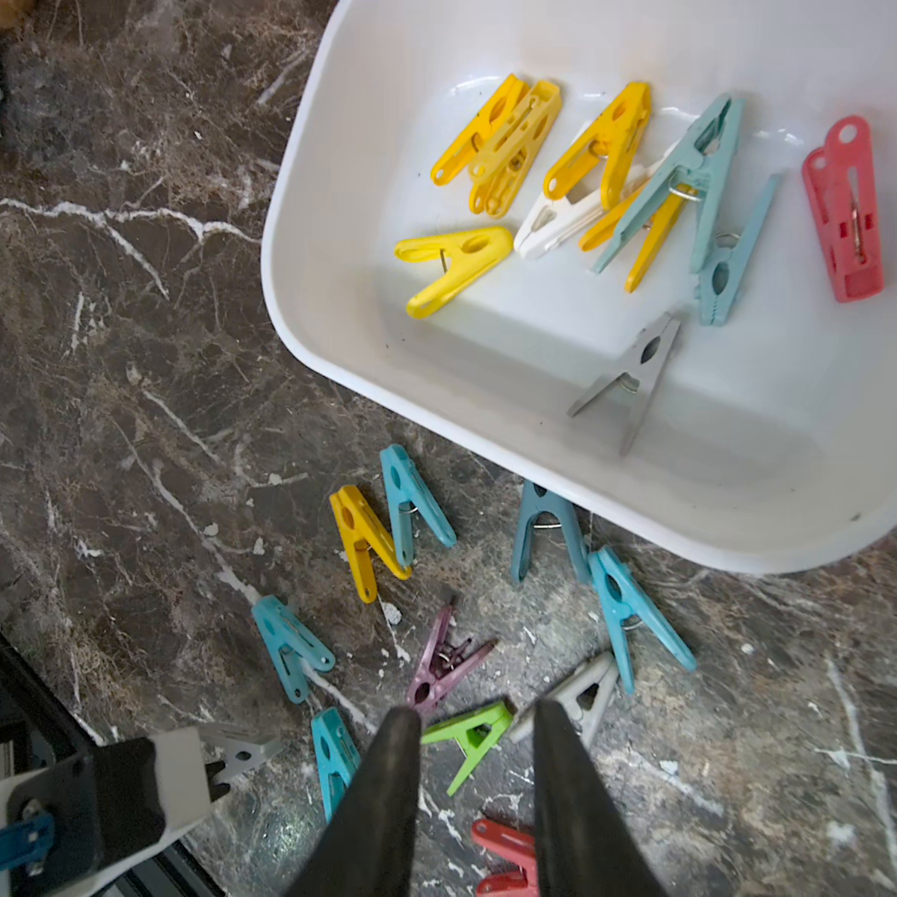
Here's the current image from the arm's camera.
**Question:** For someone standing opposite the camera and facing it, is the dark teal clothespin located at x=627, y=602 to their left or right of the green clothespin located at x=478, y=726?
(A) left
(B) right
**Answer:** (A)

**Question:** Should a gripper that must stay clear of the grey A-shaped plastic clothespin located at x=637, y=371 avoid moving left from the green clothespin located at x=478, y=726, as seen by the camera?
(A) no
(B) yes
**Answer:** (A)

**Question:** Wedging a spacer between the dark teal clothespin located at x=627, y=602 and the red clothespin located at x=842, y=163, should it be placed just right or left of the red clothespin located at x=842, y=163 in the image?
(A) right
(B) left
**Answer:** (B)

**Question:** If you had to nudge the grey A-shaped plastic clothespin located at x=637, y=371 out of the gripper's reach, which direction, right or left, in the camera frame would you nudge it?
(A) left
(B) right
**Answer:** (B)

